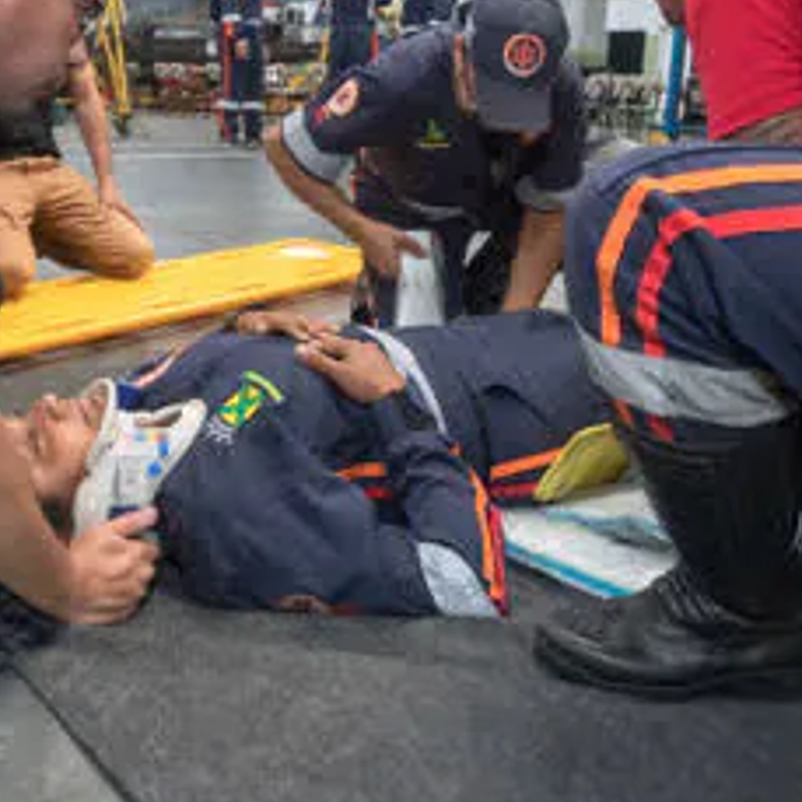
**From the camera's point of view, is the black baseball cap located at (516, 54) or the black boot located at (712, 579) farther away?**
The black baseball cap, I'd say.

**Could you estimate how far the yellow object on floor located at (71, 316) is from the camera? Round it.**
Looks like 2.2 metres.

